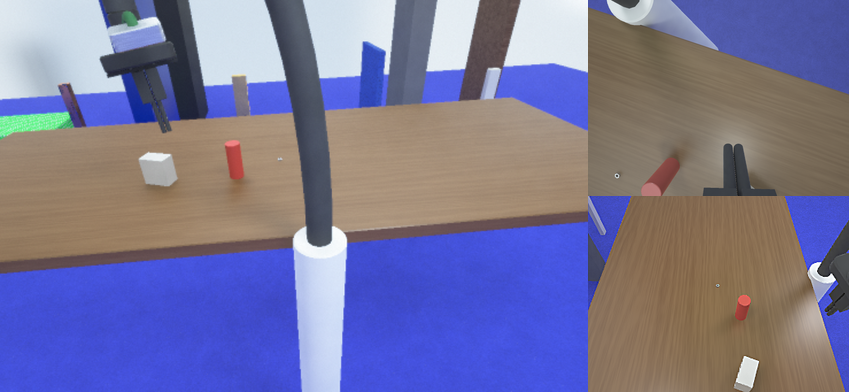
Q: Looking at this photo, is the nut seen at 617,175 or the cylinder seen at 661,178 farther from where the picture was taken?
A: the nut
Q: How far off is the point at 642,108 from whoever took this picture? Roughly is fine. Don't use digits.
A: fourteen inches
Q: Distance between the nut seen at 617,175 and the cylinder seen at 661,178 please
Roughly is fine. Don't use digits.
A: six inches
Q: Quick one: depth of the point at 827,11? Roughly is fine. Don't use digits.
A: forty inches
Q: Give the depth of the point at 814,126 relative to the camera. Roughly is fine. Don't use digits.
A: twelve inches
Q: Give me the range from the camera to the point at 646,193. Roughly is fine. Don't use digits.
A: eleven inches
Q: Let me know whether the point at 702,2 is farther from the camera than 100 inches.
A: nope
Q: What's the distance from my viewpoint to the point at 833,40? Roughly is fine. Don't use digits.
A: forty-one inches
